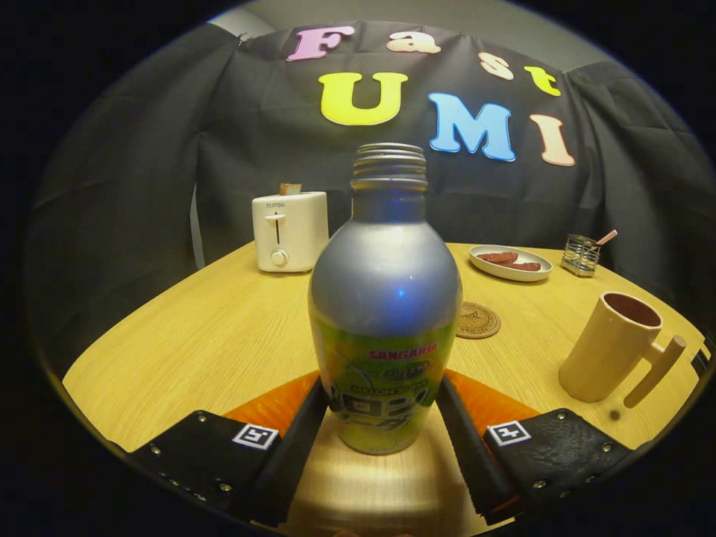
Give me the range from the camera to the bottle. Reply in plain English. Somewhere near 78 millimetres.
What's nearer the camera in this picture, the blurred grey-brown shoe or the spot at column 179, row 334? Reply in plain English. This image doesn't seem to have a blurred grey-brown shoe in it.
